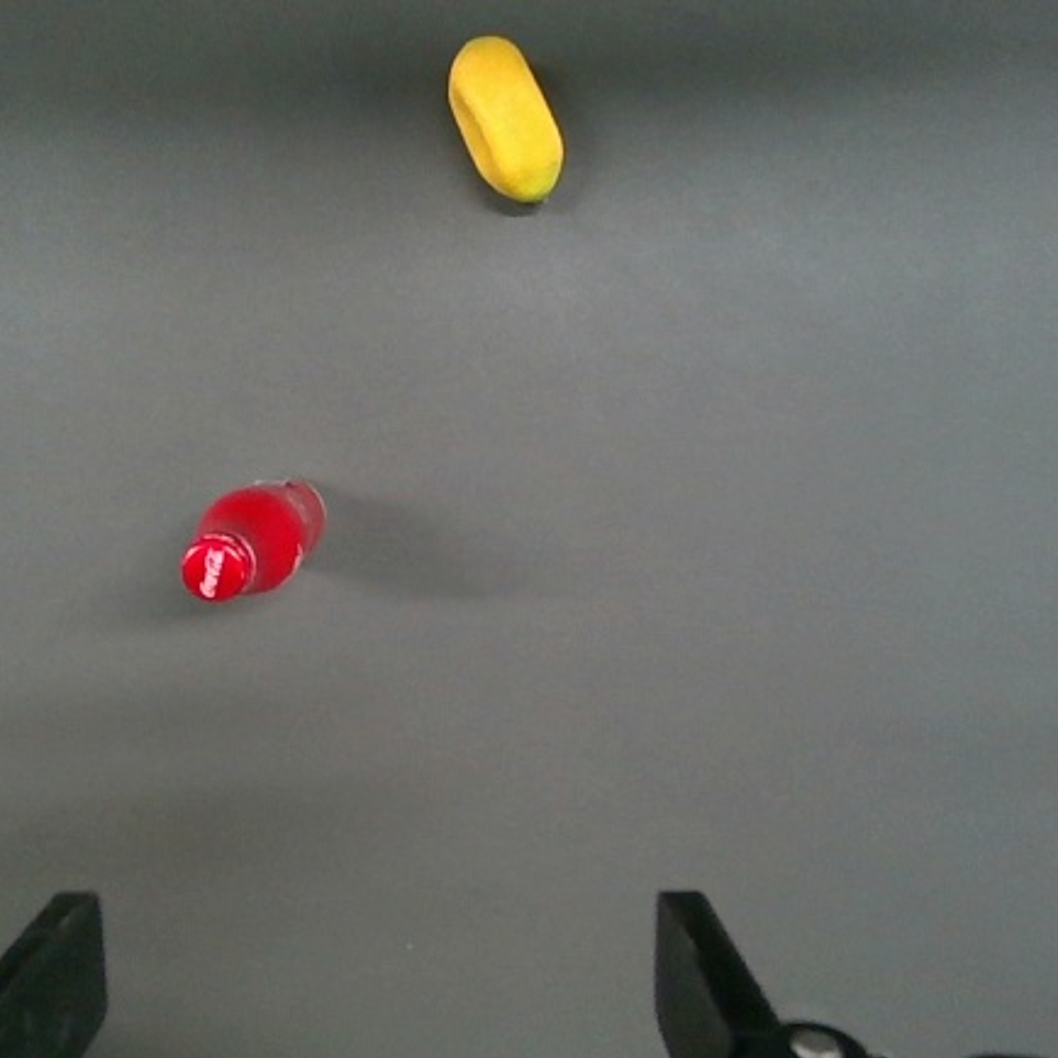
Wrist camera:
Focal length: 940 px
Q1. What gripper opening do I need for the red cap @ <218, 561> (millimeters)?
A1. 31 mm.

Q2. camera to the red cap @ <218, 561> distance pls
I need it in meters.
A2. 0.394 m.

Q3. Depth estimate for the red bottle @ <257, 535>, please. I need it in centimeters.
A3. 42.5 cm.

